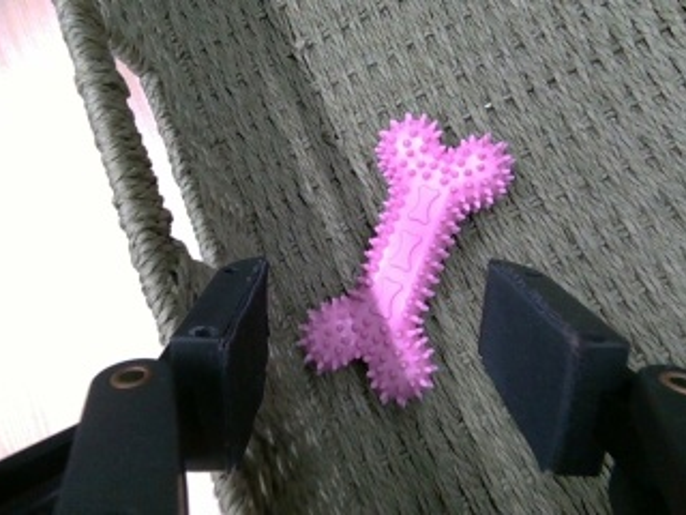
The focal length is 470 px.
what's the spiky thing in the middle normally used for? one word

Chewing

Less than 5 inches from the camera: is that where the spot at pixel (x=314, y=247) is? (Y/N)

N

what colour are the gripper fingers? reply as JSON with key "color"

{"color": "black"}

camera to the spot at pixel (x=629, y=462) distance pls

It's roughly 2.7 inches from the lens.

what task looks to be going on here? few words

Picking up a bone-shaped toy

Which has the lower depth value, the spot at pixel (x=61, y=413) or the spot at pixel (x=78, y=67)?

Looks like the spot at pixel (x=78, y=67).

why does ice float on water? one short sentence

Ice floats because it is less dense than liquid water.

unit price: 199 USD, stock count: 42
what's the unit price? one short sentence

The unit price is 199 USD.

